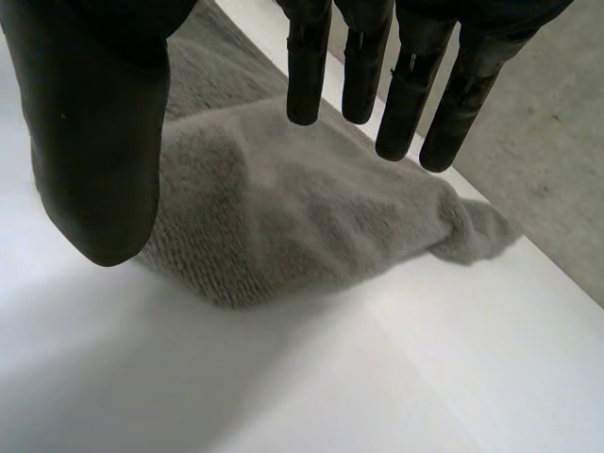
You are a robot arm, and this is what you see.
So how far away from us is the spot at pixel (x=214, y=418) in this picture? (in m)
0.139 m
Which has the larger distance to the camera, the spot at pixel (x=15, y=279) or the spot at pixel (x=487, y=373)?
the spot at pixel (x=487, y=373)
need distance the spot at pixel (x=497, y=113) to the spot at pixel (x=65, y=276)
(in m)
0.714 m
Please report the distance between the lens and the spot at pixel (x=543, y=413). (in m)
0.267 m
